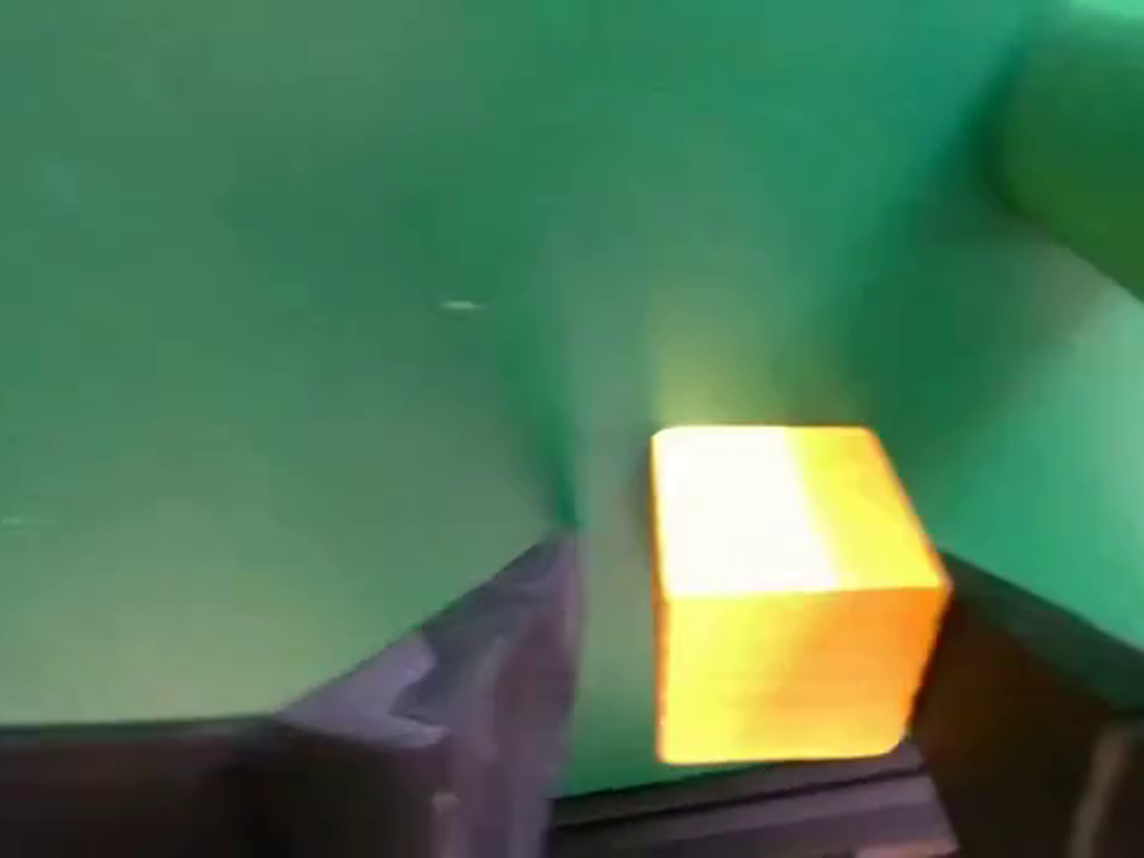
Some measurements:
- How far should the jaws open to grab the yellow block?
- roughly 31 mm
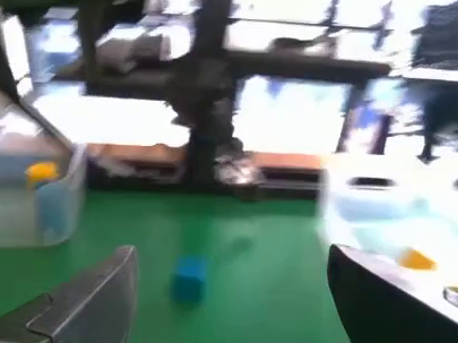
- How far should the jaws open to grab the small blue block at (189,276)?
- roughly 29 mm
